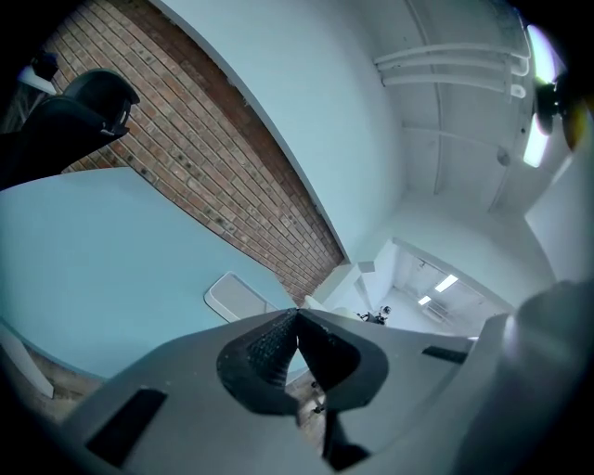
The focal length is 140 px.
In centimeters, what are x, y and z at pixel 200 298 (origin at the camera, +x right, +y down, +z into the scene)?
(-26.8, 16.8, 32.8)

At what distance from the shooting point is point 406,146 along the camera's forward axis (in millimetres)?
1529

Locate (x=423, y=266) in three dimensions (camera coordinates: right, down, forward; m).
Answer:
(3.641, 0.824, 3.191)

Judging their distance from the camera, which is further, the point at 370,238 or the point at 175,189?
the point at 370,238

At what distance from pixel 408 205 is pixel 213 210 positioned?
2.675 meters

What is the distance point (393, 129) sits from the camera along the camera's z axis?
1230 mm

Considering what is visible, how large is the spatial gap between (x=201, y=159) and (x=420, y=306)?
7.684 meters

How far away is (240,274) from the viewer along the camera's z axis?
0.671m

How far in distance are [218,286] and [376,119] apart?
5.840 feet

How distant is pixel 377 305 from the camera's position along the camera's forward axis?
5389mm

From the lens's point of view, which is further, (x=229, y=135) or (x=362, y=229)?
(x=362, y=229)

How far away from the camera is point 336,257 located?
1833 millimetres

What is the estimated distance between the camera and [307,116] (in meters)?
0.707

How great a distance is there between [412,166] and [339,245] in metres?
1.805

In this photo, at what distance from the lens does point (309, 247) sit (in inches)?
56.33

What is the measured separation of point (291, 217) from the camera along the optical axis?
1146 millimetres

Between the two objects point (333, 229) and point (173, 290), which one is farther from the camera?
point (333, 229)
